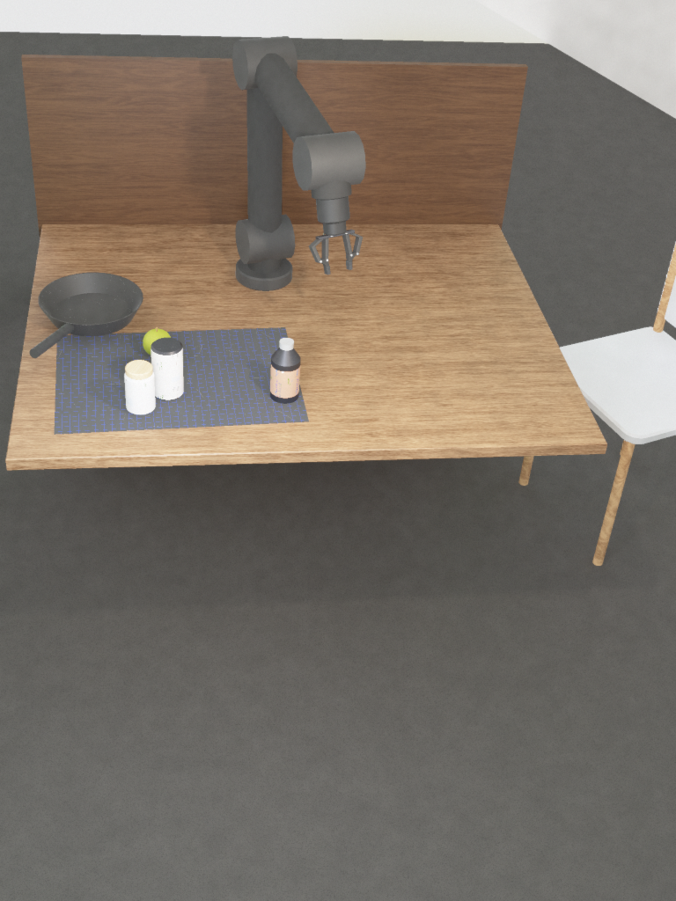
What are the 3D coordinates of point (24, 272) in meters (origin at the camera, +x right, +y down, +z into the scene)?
(-1.164, -0.661, 4.380)

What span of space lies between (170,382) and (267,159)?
0.621 metres

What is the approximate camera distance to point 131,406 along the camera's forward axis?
2453 mm

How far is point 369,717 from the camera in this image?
9.264 ft

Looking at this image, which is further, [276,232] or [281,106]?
[276,232]

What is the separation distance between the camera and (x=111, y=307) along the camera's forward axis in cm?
279.3

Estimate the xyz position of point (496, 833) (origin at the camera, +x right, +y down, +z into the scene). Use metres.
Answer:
(0.348, 0.841, 2.590)

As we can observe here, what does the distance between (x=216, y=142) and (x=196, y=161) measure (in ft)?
0.245

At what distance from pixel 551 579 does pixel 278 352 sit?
1.184 metres

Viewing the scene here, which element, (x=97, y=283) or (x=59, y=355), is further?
(x=97, y=283)

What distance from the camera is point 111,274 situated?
2836 mm

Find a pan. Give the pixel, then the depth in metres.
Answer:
(87, 306), 2.789 metres

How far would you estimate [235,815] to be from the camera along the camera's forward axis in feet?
8.482

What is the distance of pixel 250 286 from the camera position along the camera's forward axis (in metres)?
2.903

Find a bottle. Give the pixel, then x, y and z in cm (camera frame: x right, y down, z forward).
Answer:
(285, 373), at (-11.0, -16.2, 248.7)

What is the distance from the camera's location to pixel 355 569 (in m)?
3.226

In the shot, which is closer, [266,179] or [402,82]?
[266,179]

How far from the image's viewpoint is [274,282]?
9.500 feet

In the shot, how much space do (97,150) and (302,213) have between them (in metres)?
0.560
